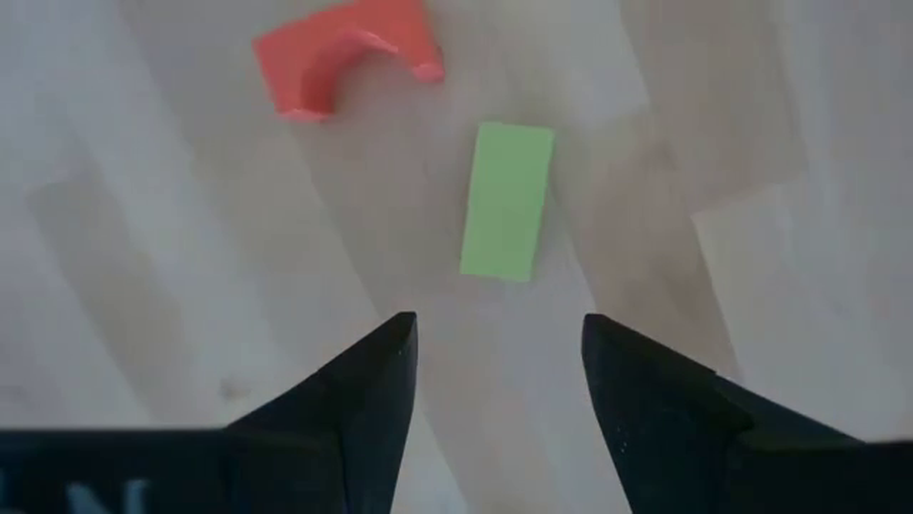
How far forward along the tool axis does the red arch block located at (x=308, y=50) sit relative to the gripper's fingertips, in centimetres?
It's 8 cm.
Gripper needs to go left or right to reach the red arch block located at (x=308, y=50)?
Left, judging by the image.
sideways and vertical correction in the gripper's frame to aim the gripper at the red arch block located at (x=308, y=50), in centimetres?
You'd move 6 cm left and 7 cm up.
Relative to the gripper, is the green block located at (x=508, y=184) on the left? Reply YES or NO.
NO
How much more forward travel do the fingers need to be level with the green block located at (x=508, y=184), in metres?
0.08 m in the pointing direction.
